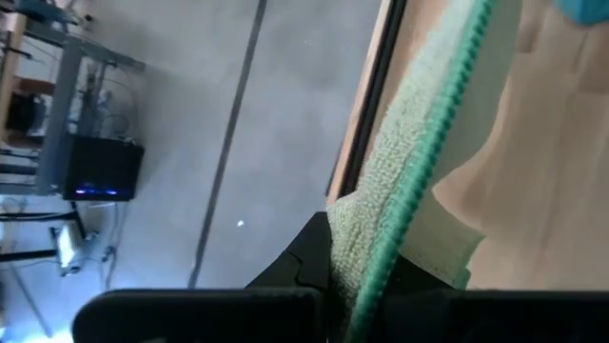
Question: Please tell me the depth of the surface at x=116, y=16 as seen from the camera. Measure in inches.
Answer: Approximately 117.9 inches

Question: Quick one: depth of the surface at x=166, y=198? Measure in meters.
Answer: Approximately 2.240 meters

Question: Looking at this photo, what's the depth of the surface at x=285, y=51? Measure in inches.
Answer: Approximately 68.2 inches

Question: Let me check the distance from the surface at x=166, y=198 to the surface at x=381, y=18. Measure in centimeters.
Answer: Approximately 213.2 centimeters

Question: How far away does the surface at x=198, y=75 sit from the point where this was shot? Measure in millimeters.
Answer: Approximately 2174 millimeters

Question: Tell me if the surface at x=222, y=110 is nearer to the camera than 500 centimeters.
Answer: Yes

